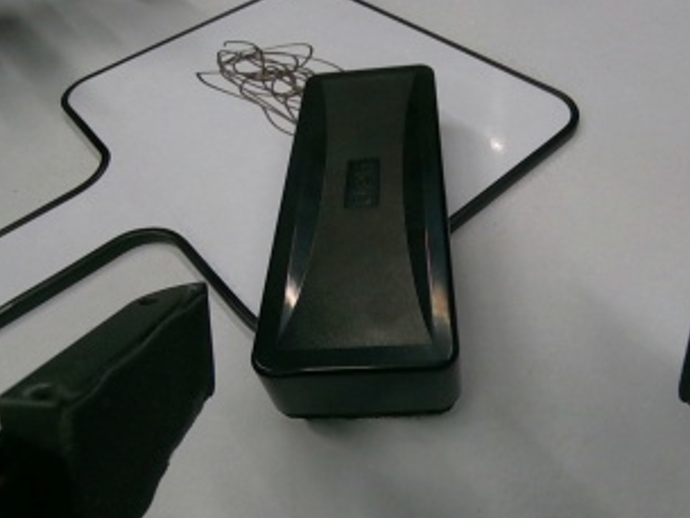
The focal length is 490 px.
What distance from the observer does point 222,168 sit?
0.210 m

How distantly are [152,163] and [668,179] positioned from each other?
0.207 meters

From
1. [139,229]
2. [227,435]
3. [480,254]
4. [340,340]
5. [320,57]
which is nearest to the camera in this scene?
[340,340]

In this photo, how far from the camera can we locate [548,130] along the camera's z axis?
19.1 centimetres

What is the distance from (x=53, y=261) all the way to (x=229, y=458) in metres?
0.108

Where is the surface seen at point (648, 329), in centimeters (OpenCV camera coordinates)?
(9.0, 2.1, 13.6)

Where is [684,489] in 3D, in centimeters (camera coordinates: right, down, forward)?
(8.2, 5.6, 11.0)

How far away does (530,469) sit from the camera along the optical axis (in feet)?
0.394

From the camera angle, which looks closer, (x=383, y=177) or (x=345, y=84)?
(x=383, y=177)

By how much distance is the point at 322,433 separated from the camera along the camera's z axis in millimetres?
136

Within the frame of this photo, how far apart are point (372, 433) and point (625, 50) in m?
0.213

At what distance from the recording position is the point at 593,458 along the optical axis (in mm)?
119

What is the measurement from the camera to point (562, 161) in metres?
0.183

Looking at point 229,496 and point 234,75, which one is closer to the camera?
point 229,496

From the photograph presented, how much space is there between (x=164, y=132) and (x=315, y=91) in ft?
0.285

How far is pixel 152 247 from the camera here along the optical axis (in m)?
0.190

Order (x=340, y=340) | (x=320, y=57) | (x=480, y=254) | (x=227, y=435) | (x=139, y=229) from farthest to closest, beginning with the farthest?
1. (x=320, y=57)
2. (x=139, y=229)
3. (x=480, y=254)
4. (x=227, y=435)
5. (x=340, y=340)

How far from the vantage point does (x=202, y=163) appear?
214mm

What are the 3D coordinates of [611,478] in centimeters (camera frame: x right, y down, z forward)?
(6.6, 5.5, 11.5)

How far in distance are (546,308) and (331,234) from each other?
7.0 cm

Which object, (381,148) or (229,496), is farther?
(381,148)

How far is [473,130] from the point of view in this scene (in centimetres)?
19.8

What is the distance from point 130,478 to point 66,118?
9.43 inches
